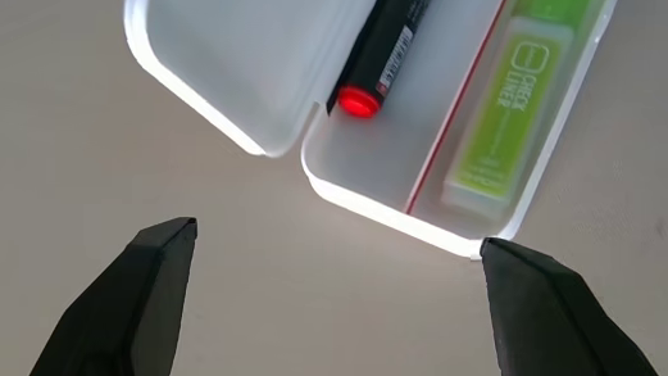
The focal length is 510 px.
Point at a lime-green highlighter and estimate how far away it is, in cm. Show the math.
Position in the image: (501, 134)
Edges: (494, 66), (553, 89)
Apparent span = sqrt((553 - 494)**2 + (89 - 66)**2) = 63 px
Physical span ~ 2.3 cm
Distance = focal length * physical span / apparent span = 510 * 2.3 / 63 = 18.6 cm
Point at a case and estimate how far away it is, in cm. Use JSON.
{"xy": [248, 9], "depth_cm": 16.7}
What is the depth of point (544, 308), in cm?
9.2
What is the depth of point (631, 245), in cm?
17.3
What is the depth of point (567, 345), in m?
0.084
